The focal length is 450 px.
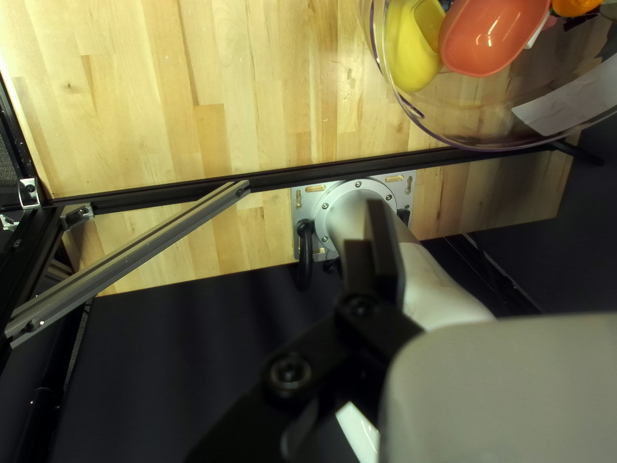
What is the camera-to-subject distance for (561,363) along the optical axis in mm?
69

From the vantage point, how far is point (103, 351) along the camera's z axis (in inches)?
33.36

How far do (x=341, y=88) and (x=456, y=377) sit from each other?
0.54 metres

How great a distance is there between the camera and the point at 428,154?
0.65 meters

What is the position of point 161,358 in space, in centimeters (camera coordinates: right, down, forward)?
(-26.3, 22.7, 82.6)

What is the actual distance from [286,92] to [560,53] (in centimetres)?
32.1

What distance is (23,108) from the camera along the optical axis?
0.50m

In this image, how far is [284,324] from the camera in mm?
882

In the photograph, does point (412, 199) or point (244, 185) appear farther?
point (412, 199)

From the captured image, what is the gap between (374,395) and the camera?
107 millimetres

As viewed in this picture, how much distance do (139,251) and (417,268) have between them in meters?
0.28

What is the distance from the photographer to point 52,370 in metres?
0.78

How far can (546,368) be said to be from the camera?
6.8 cm

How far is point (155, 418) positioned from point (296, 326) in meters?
0.29

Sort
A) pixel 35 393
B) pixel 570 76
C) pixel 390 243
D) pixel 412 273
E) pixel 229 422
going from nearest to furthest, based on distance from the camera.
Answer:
pixel 229 422
pixel 390 243
pixel 412 273
pixel 570 76
pixel 35 393

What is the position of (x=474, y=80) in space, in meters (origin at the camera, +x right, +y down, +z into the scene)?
(0.224, -0.203, 0.604)

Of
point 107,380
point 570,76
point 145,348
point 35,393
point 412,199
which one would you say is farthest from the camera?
point 145,348

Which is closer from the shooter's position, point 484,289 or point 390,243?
point 390,243

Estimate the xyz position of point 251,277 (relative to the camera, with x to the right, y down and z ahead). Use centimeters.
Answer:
(-12.6, 10.2, 101.1)

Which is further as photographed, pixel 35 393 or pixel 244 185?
pixel 35 393

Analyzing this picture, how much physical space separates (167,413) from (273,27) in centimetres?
59.1

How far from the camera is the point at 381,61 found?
388 millimetres

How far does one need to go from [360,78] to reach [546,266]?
1.639 ft
